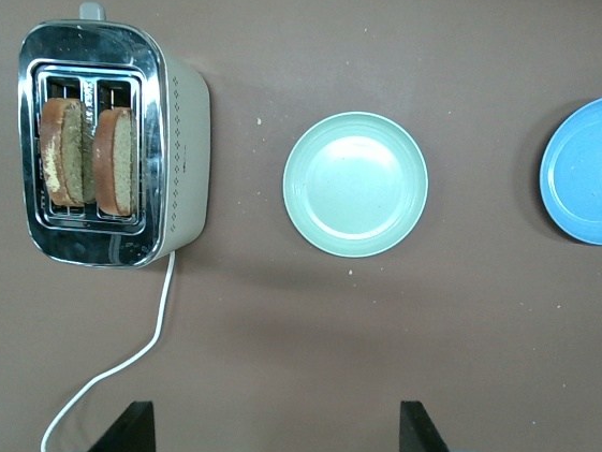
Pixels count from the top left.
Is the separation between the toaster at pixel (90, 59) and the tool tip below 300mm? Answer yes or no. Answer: No
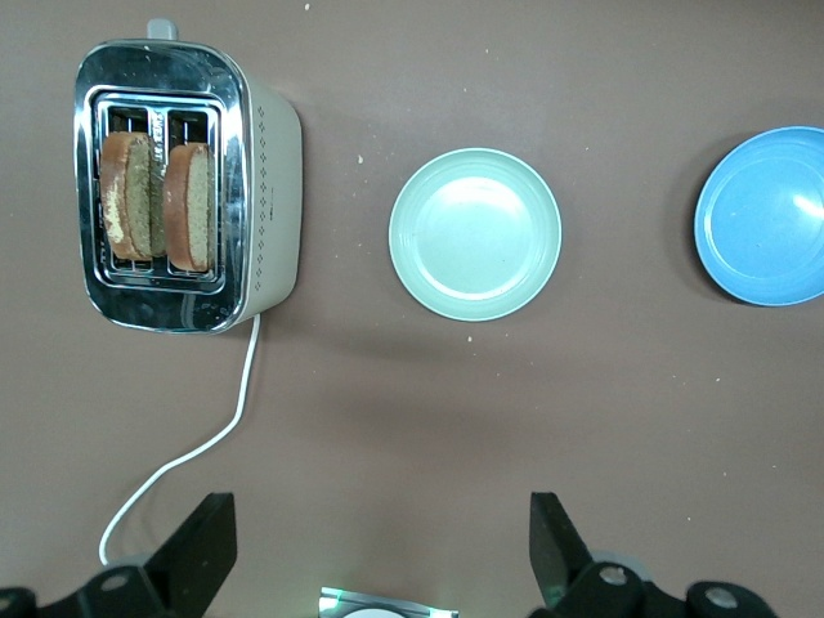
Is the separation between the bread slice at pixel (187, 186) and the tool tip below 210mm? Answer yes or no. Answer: No
